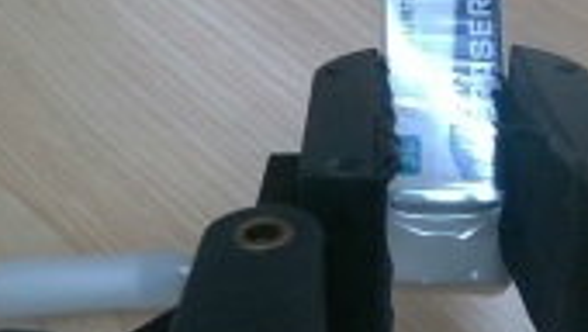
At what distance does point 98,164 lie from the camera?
0.179m

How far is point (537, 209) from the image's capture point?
0.270ft

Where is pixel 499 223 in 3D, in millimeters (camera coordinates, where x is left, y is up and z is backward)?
(-26, -7, -93)

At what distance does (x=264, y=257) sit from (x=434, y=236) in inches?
1.22

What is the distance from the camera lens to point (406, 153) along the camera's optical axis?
0.095 m

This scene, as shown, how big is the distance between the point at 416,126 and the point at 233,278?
3.8 centimetres

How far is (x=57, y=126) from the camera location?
0.183 m

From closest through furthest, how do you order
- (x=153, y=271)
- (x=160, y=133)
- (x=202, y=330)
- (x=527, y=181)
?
(x=202, y=330)
(x=527, y=181)
(x=153, y=271)
(x=160, y=133)

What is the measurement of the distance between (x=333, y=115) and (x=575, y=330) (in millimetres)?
35

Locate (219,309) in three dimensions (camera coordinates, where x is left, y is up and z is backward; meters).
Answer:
(0.006, -0.011, -0.064)

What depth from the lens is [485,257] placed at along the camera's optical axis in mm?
93

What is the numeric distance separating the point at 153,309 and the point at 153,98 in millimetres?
49

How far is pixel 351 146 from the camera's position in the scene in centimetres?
8.1

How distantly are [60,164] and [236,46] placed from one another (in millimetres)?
48

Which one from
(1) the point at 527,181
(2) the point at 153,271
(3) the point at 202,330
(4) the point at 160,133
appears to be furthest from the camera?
(4) the point at 160,133

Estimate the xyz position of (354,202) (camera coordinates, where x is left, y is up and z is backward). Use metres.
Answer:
(-0.006, -0.004, -0.077)

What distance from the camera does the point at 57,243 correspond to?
174mm

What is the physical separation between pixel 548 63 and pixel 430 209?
0.025 m

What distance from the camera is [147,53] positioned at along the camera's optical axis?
0.186 m

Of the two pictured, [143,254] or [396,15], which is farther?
[143,254]

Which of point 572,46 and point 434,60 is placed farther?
point 572,46

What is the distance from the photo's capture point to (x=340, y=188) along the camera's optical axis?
7.7 cm

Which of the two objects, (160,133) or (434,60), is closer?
(434,60)
